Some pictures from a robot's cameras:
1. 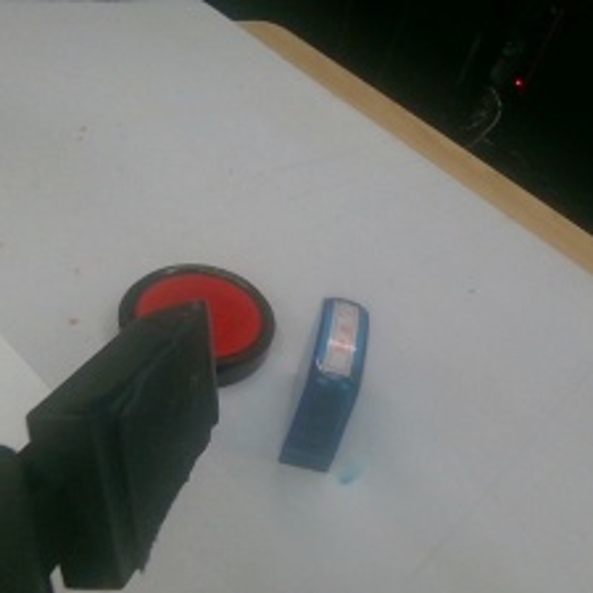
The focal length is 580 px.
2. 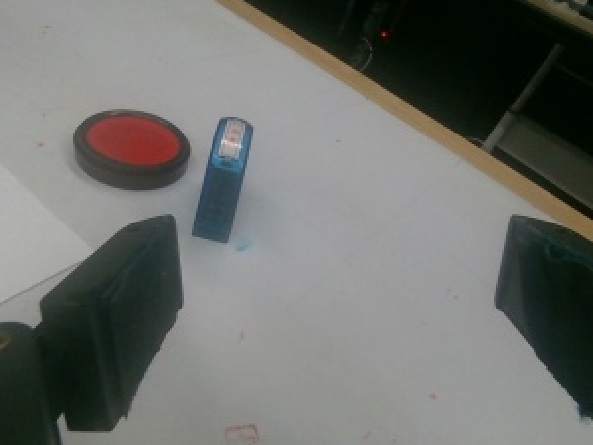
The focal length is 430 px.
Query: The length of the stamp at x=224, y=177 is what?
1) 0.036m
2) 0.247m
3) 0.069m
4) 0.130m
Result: 3
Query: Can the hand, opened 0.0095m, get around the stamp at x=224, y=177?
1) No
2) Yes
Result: 1
